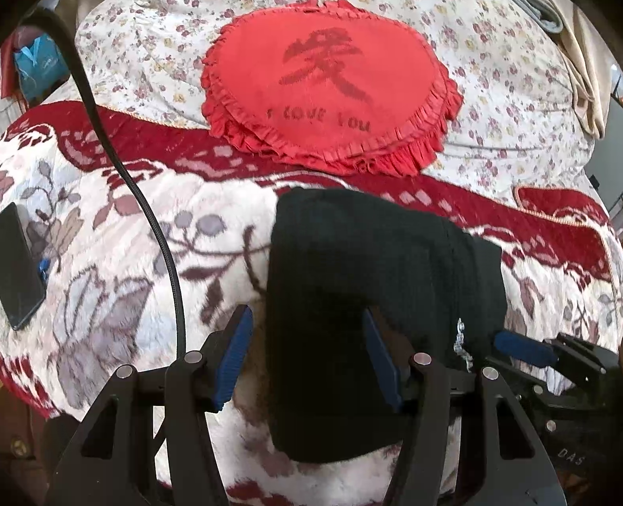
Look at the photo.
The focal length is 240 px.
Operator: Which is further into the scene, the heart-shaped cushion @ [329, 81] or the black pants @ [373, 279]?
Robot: The heart-shaped cushion is deeper.
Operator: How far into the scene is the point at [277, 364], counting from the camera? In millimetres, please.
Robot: Approximately 124 millimetres.
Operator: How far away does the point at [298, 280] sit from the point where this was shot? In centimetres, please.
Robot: About 14.4 centimetres.
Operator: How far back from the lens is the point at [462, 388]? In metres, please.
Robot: 0.062 metres, roughly.
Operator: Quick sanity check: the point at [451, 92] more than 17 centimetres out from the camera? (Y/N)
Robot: Y
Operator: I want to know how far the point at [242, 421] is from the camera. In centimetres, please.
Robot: 13.5 centimetres.
